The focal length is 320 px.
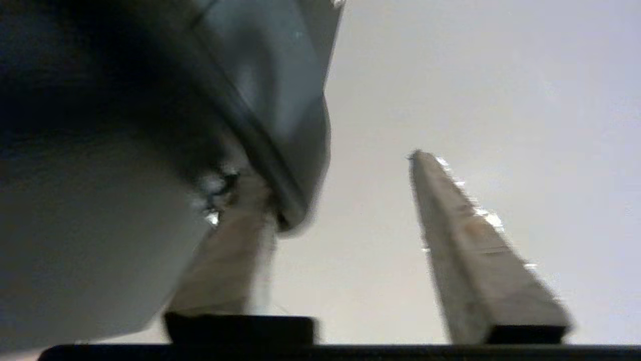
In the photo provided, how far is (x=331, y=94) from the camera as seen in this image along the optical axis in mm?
328

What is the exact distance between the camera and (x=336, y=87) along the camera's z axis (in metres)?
0.325

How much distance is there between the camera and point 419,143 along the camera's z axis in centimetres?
34.7
